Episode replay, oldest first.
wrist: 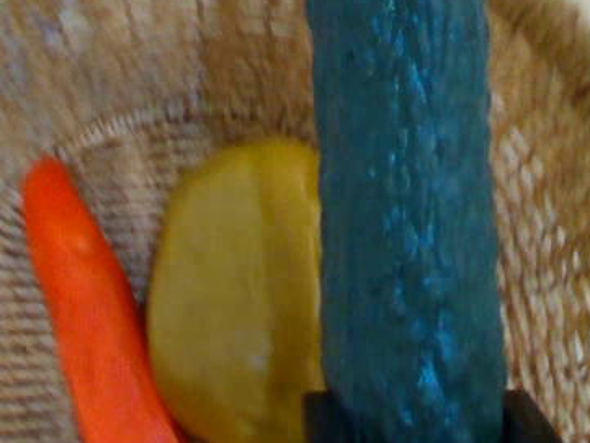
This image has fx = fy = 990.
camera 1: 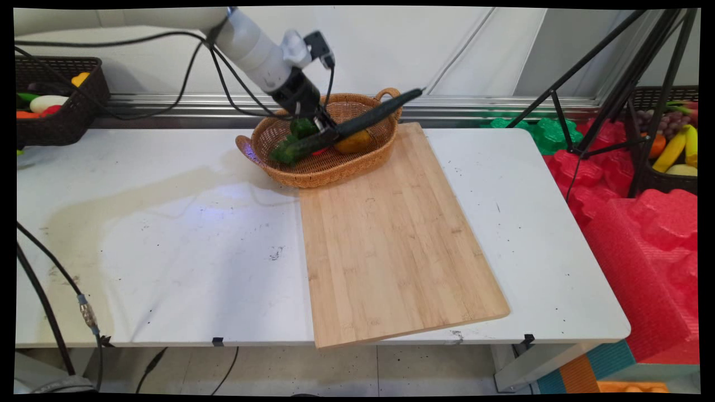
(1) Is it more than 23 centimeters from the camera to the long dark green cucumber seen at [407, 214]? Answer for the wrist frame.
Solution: No
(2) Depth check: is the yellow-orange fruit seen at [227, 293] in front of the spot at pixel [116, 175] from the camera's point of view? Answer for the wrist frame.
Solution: Yes
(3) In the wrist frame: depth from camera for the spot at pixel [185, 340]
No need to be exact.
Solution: ~26 centimeters
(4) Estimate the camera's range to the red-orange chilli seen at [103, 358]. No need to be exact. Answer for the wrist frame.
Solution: ~28 centimeters
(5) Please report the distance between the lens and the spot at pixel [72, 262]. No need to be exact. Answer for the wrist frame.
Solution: ~29 centimeters
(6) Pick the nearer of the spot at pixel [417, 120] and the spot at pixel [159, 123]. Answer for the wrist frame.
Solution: The spot at pixel [417, 120]
